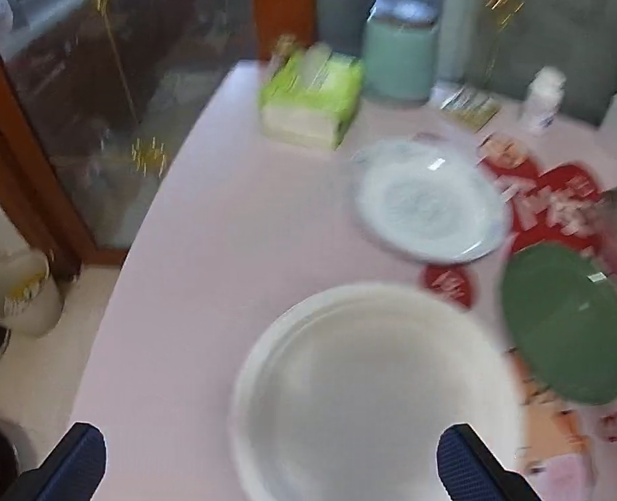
[request] How far is the spot at (338, 33) from the spot at (313, 2)? Answer in millimeters. No need to be exact. Digits only.
[reply] 75
[request] What's the camera's distance to the spot at (338, 33)? Answer in millimeters. No need to be exact. Digits only.
[reply] 608
[request] Tell me by how much the spot at (524, 287) is farther from the camera than the spot at (470, 386). Answer in millimeters. No need to be exact. Digits only.
[reply] 54
[request] How far does the spot at (369, 166) lie from the point of view of this shot? Answer in millimeters. No need to be exact. Digits only.
[reply] 454
[request] Please compute the straight-line distance between the spot at (470, 386) and the spot at (524, 287). Answer in millimeters. No need to be exact. Digits only.
[reply] 123
[request] In the actual world, the spot at (369, 166) is how far from the spot at (321, 82)? Answer in millimeters. No need to be exact. Digits only.
[reply] 125
[request] What depth would a depth sensor at the camera report for the spot at (321, 82)? Answer in millimeters. No need to be exact. Digits only.
[reply] 479
